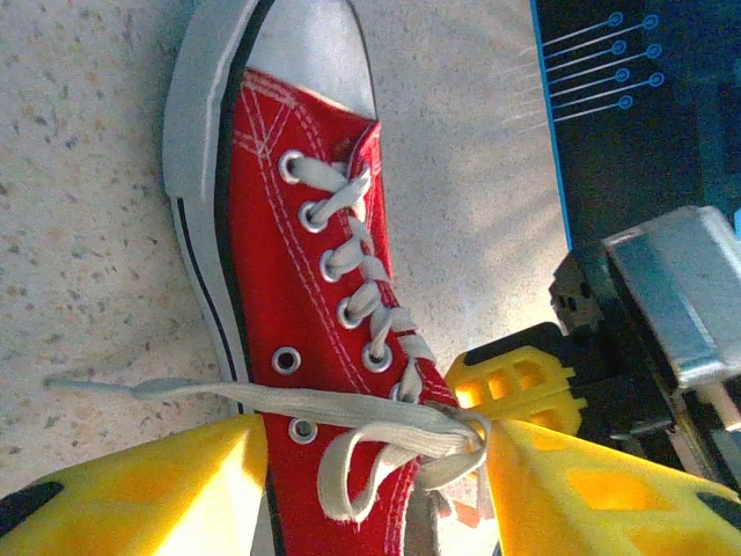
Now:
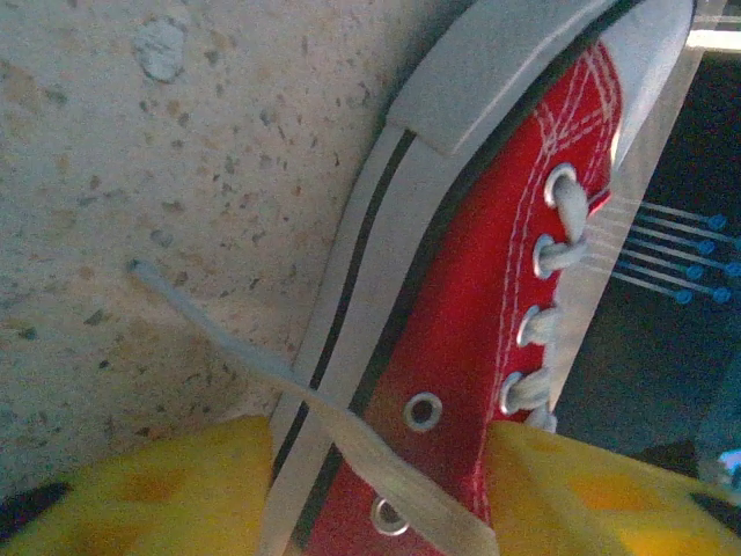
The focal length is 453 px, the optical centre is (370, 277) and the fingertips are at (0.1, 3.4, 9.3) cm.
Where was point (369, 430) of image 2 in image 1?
[263, 386]
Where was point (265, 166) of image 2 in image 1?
[100, 279]
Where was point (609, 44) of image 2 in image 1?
[255, 65]
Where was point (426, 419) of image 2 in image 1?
[292, 363]
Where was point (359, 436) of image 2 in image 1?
[257, 390]
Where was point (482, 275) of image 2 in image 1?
[269, 257]
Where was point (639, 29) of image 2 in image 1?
[274, 38]
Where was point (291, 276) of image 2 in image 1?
[173, 326]
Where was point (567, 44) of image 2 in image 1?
[226, 86]
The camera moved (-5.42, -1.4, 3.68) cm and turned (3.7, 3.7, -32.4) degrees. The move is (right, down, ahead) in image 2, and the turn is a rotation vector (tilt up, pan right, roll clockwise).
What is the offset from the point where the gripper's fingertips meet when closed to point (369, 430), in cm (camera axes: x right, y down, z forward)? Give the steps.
In image 1: (263, 386)
Lens distortion: small
Corrected for the turn = (263, 386) rotated by (-3.7, -3.7, 32.4) degrees = (180, 333)
Shift in x = 180 - 369 = -189 px
Pixels from centre = 180 - 370 = -190 px
Depth = (focal length * move right - pixels from centre * move ahead) / shift = (453 * (-5.42) - (-190) * 3.68) / (-189) = (-2455.26 - (-699.2)) / (-189) = -1756.06 / (-189) = 9.3 cm
Right of the camera = (x - centre x) * depth / focal length = (369 - 370) * 9.3 / 453 = 0.0 cm
Down from the camera = (y - centre y) * depth / focal length = (430 - 277) * 9.3 / 453 = 3.1 cm
Offset = (right, down, depth) - fingertips = (0.0, 3.1, 9.3) - (0.1, 3.4, 9.3) = (-0.1, -0.3, 0.0) cm
Is that point where the fingertips would close? yes
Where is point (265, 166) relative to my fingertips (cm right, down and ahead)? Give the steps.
In image 1: (100, 279)
Lens distortion: small
Corrected for the turn = (100, 279) rotated by (-3.7, -3.7, 32.4) degrees = (98, 149)
Shift in x = 98 - 265 = -167 px
Pixels from centre = 98 - 370 = -272 px
Depth = (focal length * move right - pixels from centre * move ahead) / shift = (453 * (-5.42) - (-272) * 3.68) / (-167) = (-2455.26 - (-1000.96)) / (-167) = -1454.3 / (-167) = 8.7 cm
Right of the camera = (x - centre x) * depth / focal length = (265 - 370) * 8.7 / 453 = -2.0 cm
Down from the camera = (y - centre y) * depth / focal length = (166 - 277) * 8.7 / 453 = -2.1 cm
Offset = (right, down, depth) - fingertips = (-2.0, -2.1, 8.7) - (0.1, 3.4, 9.3) = (-2.1, -5.5, -0.6) cm
Is that point where the fingertips would close? no
